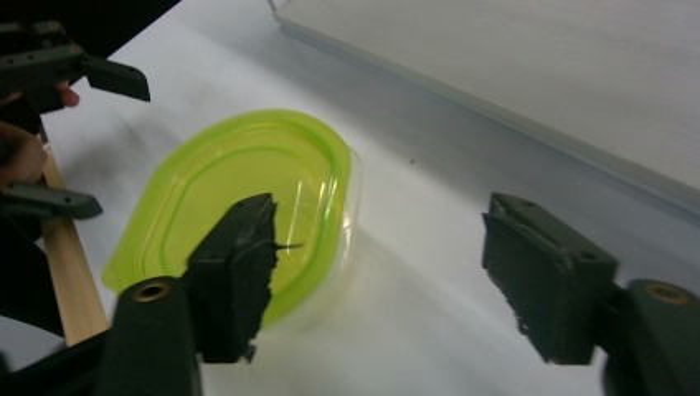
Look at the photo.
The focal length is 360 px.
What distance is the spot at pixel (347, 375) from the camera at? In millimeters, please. 161 mm
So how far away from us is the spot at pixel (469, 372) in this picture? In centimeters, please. 14.6 cm
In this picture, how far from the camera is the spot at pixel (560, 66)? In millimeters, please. 186 mm
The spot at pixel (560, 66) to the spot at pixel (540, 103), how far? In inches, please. 1.0 in
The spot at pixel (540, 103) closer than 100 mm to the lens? nope
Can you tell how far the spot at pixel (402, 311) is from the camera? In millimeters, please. 167 mm
